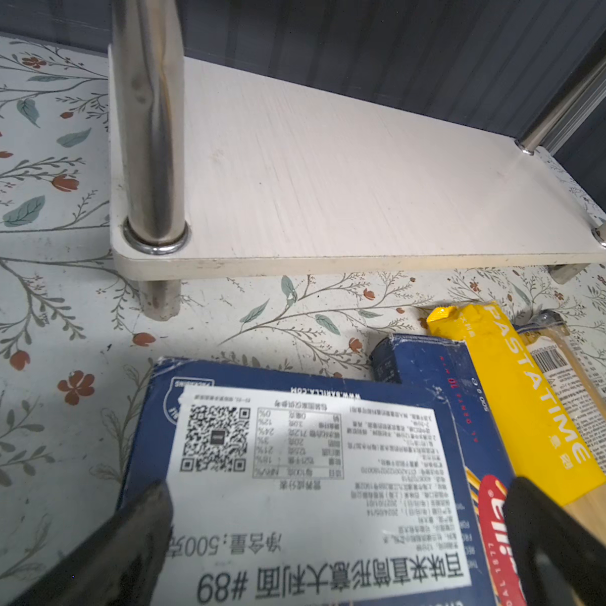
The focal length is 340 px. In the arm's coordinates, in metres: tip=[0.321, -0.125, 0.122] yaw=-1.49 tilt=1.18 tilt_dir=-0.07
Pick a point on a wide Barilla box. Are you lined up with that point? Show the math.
Wide Barilla box: at (312, 472)
Going straight down, the gripper lands at: (302, 522)
Error right in the image ≈ 0.003 m
Error up in the image ≈ 0.015 m
Image right, in the arm's axes = (cos(yaw), sin(yaw)) = (cos(-1.49), sin(-1.49)) = (0.081, -0.997)
Image up, in the arm's axes = (-sin(yaw), cos(yaw)) = (0.997, 0.081)
Move = error right × image right + error up × image up = 0.003 × (0.081, -0.997) + 0.015 × (0.997, 0.081) = (0.015, -0.002) m
Goal = tip + move = (0.321, -0.125) + (0.015, -0.002) = (0.336, -0.127) m
Distance to move = √(0.015² + (-0.002)²) = 0.015 m
Lined up (within 0.02 m)? 0.015 < 0.02, so yes
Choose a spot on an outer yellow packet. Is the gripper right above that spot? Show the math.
Outer yellow packet: at (551, 457)
Going straight down, the gripper lands at: (302, 522)
Error right in the image ≈ 0.193 m
Error up in the image ≈ 0.051 m
Image right, in the arm's axes = (cos(yaw), sin(yaw)) = (cos(-1.49), sin(-1.49)) = (0.081, -0.997)
Image up, in the arm's axes = (-sin(yaw), cos(yaw)) = (0.997, 0.081)
Move = error right × image right + error up × image up = 0.193 × (0.081, -0.997) + 0.051 × (0.997, 0.081) = (0.066, -0.188) m
Goal = tip + move = (0.321, -0.125) + (0.066, -0.188) = (0.387, -0.313) m
Distance to move = √(0.066² + (-0.188)²) = 0.199 m
Lined up (within 0.02 m)? 0.199 ≥ 0.02, so no
